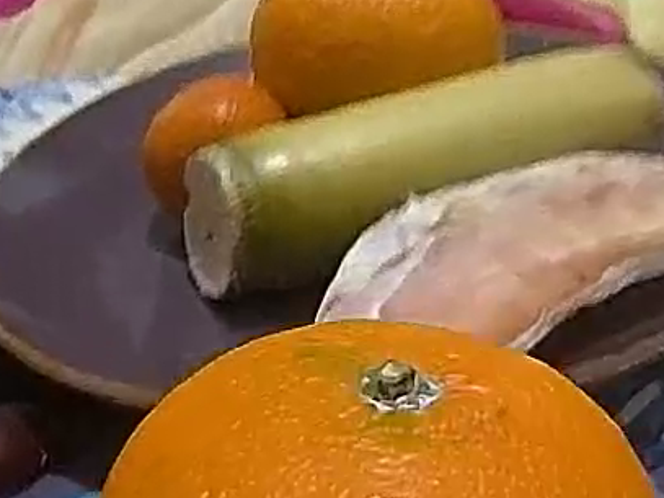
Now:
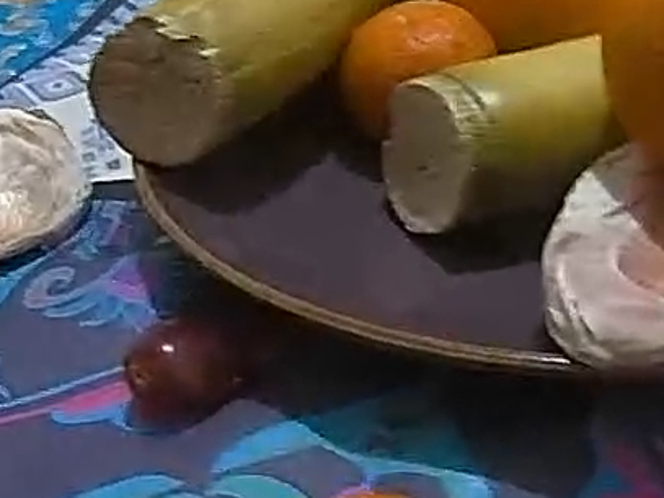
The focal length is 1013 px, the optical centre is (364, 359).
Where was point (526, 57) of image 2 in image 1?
[304, 123]
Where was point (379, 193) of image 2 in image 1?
[181, 264]
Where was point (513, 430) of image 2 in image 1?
hidden
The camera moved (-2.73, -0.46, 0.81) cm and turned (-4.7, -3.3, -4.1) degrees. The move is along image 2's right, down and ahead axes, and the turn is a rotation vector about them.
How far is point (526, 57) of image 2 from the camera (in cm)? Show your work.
Match in image 1: (304, 123)
Lens distortion: too large to triangulate
Depth by eye ≈ 19.7 cm
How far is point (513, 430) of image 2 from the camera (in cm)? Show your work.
Match in image 1: hidden, so can't triangulate
Depth by eye ≈ 16.9 cm
